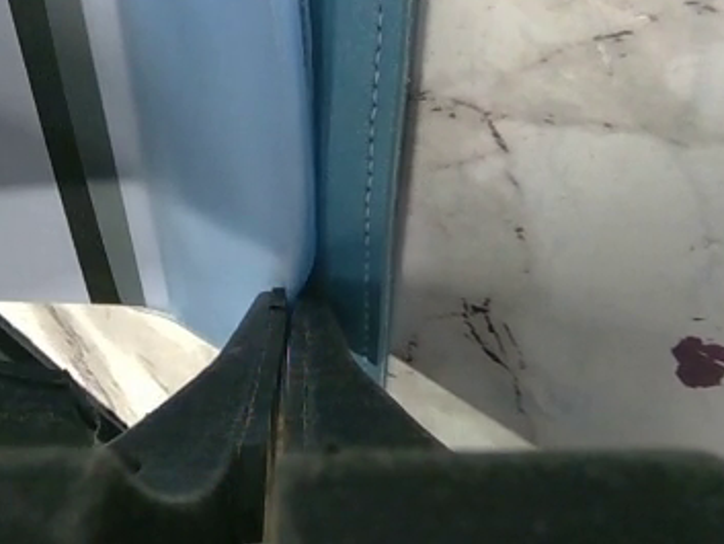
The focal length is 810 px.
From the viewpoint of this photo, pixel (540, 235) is 11.5 cm away.
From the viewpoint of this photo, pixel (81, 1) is 12.9 cm away.
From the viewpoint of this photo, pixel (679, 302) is 10.6 cm away.
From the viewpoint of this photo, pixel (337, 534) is 3.2 cm away.
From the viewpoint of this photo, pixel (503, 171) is 11.3 cm away.
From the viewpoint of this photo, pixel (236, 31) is 11.6 cm away.
